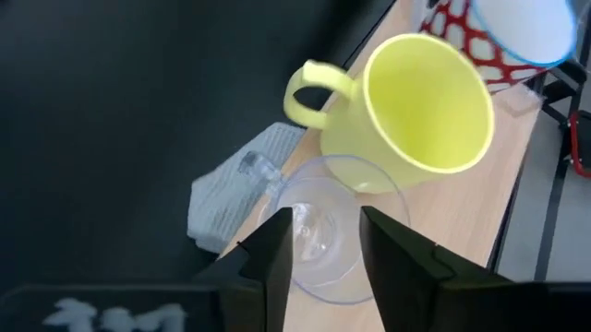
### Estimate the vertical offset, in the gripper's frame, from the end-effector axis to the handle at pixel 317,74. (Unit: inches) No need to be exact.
The gripper should go 2 in up.

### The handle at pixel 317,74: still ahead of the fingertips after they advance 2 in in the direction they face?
Yes

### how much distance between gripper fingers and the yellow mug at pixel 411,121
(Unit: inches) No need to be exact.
It measures 6 in.

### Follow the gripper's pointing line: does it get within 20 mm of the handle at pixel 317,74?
No

